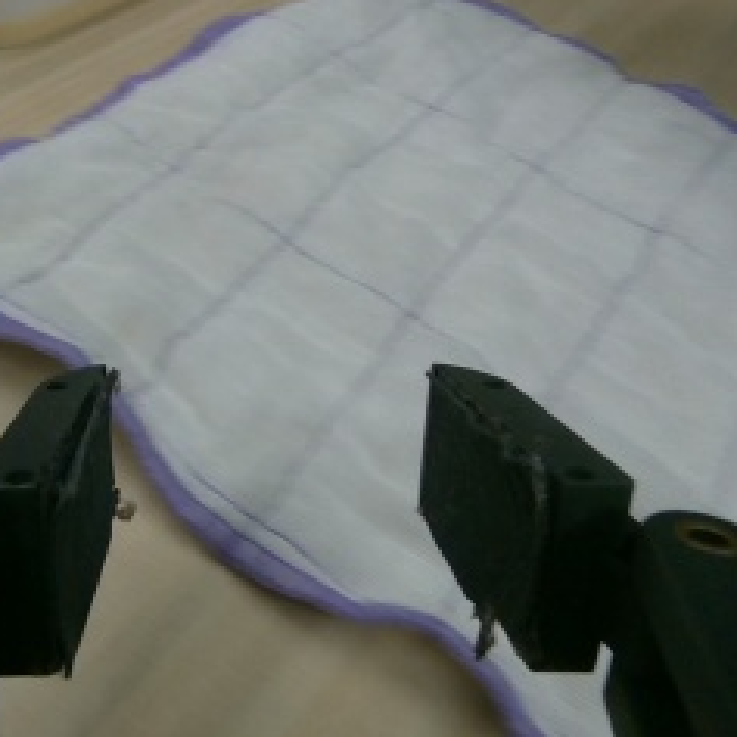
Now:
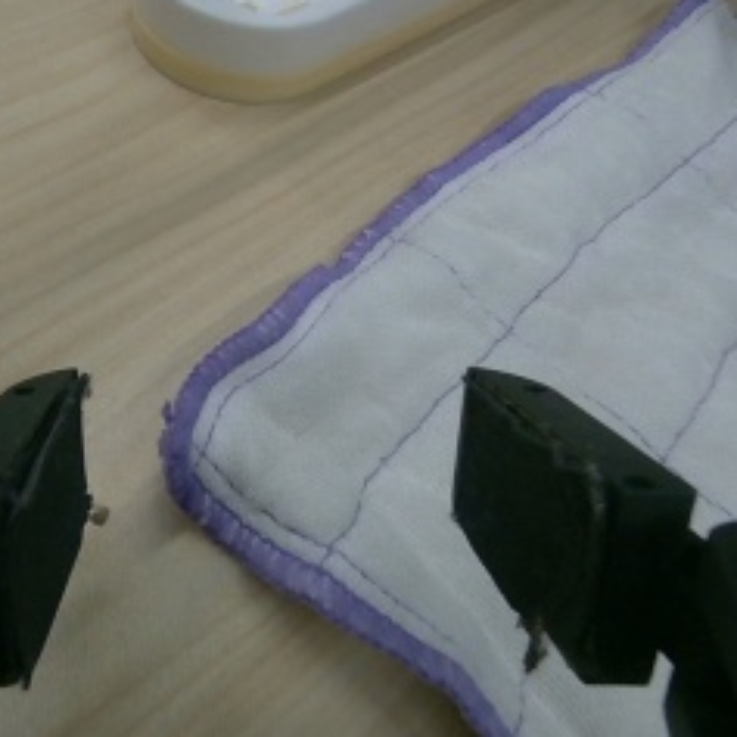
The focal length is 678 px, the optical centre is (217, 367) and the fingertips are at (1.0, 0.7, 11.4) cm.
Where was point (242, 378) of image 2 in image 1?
out of view
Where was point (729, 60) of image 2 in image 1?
out of view
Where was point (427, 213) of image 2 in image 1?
[119, 101]
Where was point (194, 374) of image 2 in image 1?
out of view
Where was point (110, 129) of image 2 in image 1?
out of view
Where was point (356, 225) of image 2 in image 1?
[65, 116]
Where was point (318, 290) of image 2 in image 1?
[13, 147]
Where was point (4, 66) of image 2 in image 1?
out of view
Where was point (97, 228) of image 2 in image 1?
out of view
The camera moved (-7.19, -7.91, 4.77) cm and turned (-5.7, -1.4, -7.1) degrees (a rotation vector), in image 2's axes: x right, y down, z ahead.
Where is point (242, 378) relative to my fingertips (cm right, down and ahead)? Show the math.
In image 1: out of view, so can't triangulate
Estimated depth ≈ 14.8 cm
Right of the camera = (x - centre x) * depth / focal length = (242 - 217) * 14.8 / 678 = 0.5 cm
Down from the camera = (y - centre y) * depth / focal length = (378 - 367) * 14.8 / 678 = 0.2 cm
From the fingertips = (right, down, depth) - fingertips = (0.5, 0.2, 14.8) - (1.0, 0.7, 11.4) = (-0.5, -0.5, 3.4) cm
Between the fingers? no
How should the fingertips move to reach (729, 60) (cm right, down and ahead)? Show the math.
In image 1: out of view, so can't triangulate
Estimated depth ≈ 22.7 cm
Right of the camera ≈ 17.3 cm
Down from the camera ≈ -10.4 cm
From the fingertips = (right, down, depth) - fingertips = (17.3, -10.4, 22.7) - (1.0, 0.7, 11.4) = (16.3, -11.1, 11.3) cm
Between the fingers? no
